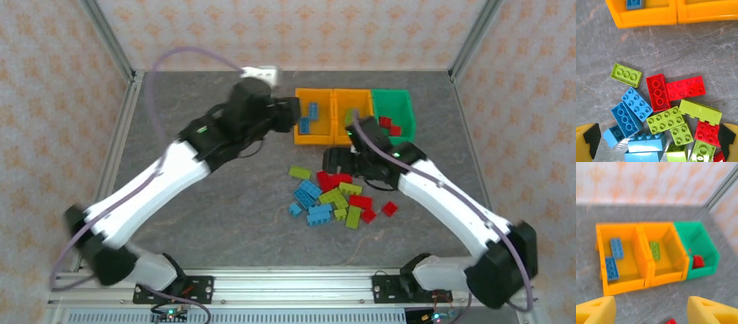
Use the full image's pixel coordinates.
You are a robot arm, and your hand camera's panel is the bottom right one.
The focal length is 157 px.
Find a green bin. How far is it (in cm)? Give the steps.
Position in the image: (703, 271)
Edge pixels: (692, 221), (705, 275)
Size in pixels = sqrt((705 - 692)^2 + (275 - 221)^2) = 56 px
Actual size: about 18.9 cm
Distance = focal length * actual size / size in pixels = 157 * 18.9 / 56 = 53.0 cm
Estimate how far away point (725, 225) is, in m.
0.76
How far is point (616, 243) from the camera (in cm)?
46.5
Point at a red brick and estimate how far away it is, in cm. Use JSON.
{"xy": [697, 261], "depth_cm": 52.1}
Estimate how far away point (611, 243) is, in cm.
46.2
